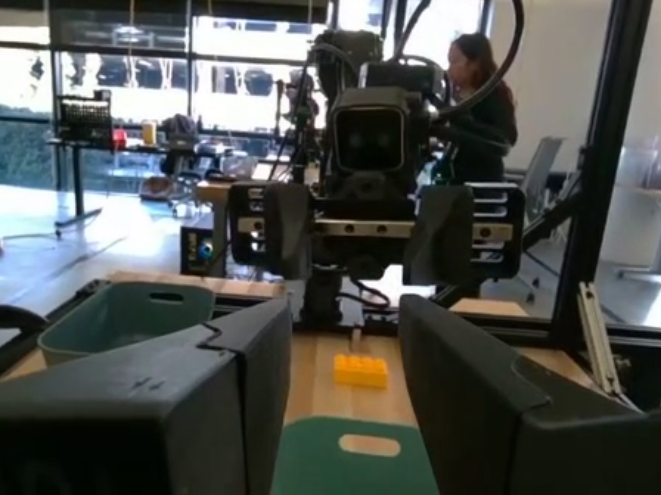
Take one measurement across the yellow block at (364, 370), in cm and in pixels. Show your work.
Physical span ≈ 6.3 cm
Edges: (336, 368), (387, 373)
Span in the image = √((387 - 336)² + (373 - 368)²) = 51 px
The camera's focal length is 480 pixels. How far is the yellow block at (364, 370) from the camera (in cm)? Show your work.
Distance from the camera = focal length · physical span / span in the image = 480 · 6.3 / 51 = 59.3 cm
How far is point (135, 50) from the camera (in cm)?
410.4
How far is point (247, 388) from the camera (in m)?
0.07
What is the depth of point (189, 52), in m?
4.11
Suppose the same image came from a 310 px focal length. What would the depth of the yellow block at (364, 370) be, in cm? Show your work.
Distance from the camera = focal length · physical span / span in the image = 310 · 6.3 / 51 = 38.3 cm
